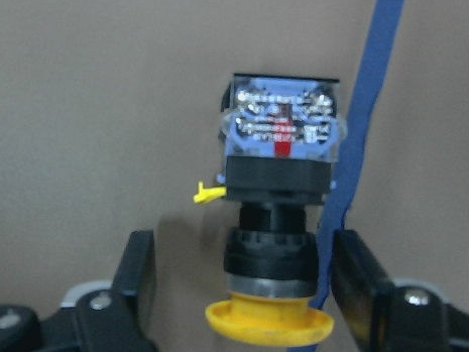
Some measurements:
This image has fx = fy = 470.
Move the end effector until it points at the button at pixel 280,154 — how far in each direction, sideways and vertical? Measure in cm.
right 1.0 centimetres, then up 3.8 centimetres
